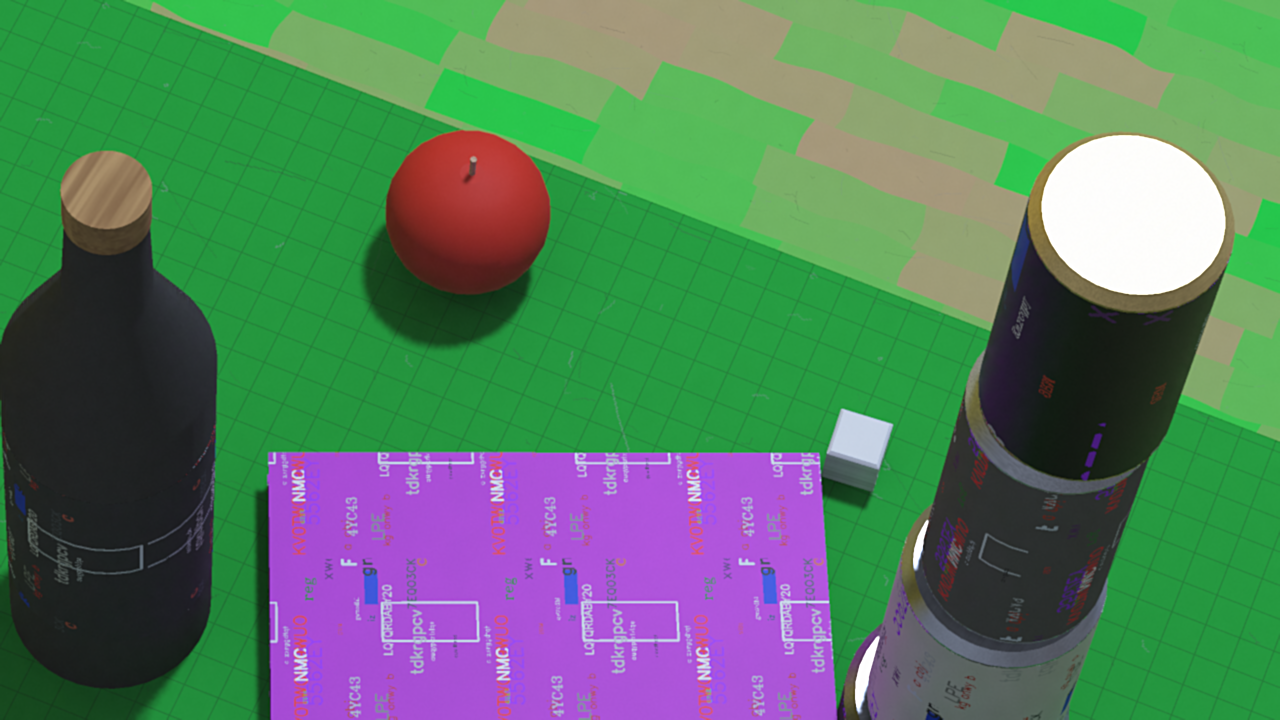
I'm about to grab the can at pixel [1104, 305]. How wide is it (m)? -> 0.06m
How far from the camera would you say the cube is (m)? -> 2.03m
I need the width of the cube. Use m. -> 0.02m
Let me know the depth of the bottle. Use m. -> 1.82m
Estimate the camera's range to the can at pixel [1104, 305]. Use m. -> 1.65m
